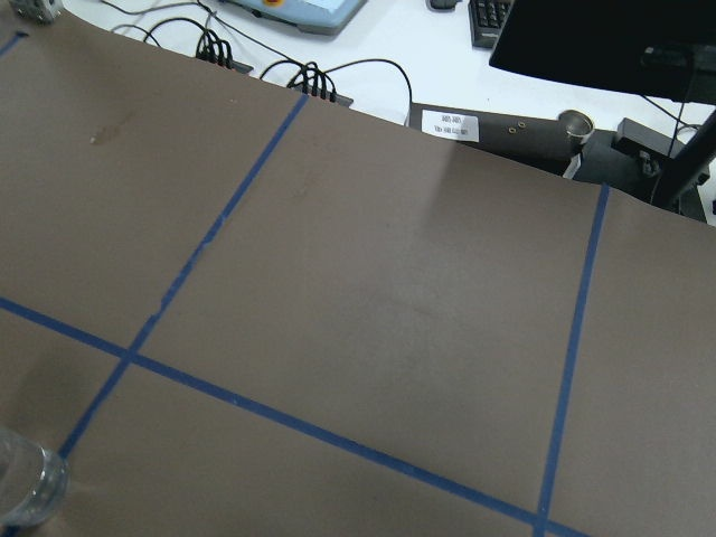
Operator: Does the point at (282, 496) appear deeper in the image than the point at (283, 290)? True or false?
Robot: false
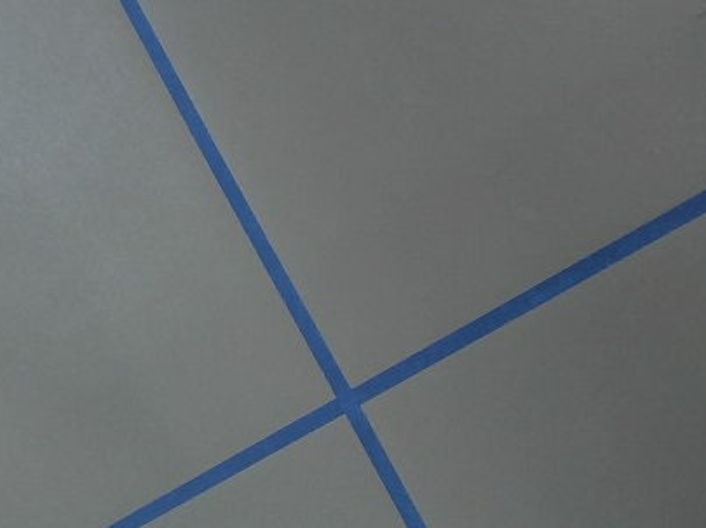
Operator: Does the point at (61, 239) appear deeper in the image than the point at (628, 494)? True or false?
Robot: true
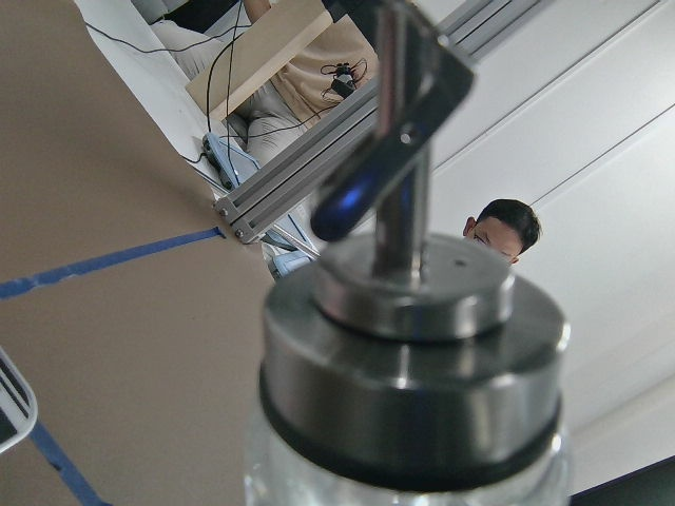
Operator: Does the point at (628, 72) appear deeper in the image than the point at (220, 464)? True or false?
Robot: true
